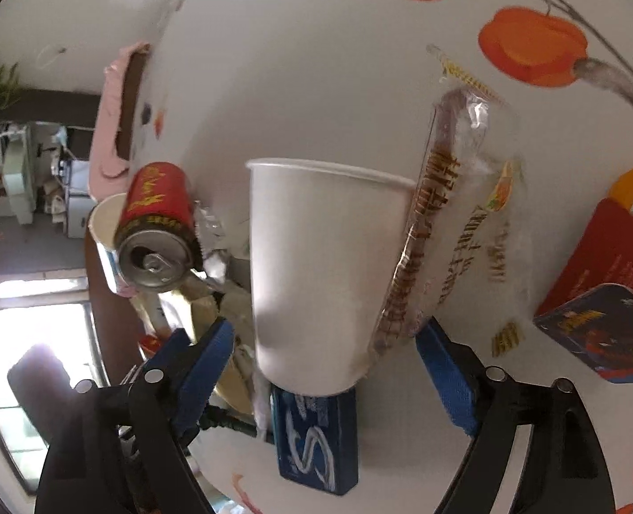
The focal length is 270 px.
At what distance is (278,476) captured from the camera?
0.655ft

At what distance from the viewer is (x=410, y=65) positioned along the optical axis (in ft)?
0.35

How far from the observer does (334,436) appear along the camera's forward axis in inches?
4.59

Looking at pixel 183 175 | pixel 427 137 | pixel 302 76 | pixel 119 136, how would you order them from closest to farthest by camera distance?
pixel 427 137, pixel 302 76, pixel 183 175, pixel 119 136

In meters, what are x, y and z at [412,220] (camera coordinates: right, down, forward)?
(0.026, -0.010, 0.070)

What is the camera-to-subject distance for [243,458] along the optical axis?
0.23 meters

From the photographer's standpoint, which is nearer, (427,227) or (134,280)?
(427,227)

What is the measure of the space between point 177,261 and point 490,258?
0.554 ft

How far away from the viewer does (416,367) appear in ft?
0.39

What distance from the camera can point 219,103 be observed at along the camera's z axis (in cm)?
20.7

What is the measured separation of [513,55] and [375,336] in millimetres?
140

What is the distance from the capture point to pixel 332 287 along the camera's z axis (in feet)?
0.26

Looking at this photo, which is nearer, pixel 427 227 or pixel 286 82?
pixel 427 227

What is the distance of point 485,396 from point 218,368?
0.302ft

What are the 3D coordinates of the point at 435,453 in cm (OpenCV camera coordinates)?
(6.5, 11.1, 11.2)

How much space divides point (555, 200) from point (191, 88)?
0.34 metres

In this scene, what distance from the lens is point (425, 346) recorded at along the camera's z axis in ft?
0.32

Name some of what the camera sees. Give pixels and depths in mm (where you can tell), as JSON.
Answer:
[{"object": "blue gum box", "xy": [316, 439], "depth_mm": 121}, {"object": "white paper cup", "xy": [321, 271], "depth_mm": 79}, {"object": "clear snack wrapper", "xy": [463, 209]}]
